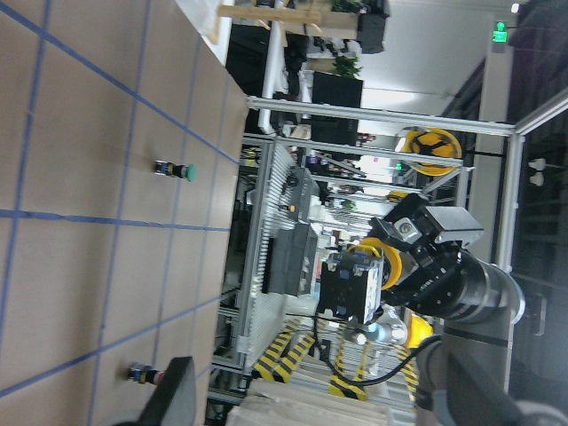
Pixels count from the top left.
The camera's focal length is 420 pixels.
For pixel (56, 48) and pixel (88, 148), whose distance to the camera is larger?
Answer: pixel (88, 148)
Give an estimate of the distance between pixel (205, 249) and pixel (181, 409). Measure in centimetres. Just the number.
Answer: 113.6
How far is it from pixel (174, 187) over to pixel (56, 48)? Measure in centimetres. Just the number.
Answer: 44.9
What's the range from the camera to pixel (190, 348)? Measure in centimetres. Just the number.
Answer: 119.6
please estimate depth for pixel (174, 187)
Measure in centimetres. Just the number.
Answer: 98.3
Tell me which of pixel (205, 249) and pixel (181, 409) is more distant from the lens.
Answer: pixel (205, 249)
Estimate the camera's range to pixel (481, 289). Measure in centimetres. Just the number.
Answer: 46.5
